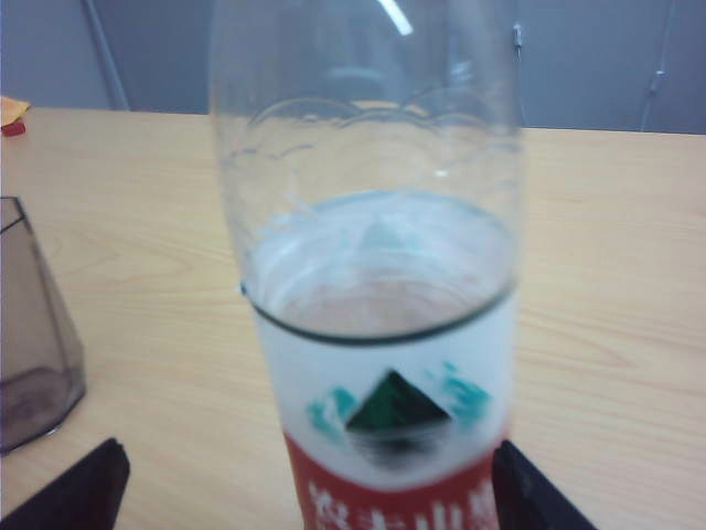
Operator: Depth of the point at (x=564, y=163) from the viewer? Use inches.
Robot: I'd estimate 18.9 in.
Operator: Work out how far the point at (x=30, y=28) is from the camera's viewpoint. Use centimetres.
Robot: Its depth is about 191.6 cm.
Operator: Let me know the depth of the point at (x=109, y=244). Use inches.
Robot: 16.5 in or so.
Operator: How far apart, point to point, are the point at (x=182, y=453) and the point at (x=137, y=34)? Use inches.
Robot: Looks like 92.0 in.
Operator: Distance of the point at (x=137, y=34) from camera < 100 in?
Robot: yes
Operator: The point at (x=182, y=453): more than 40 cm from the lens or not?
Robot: no
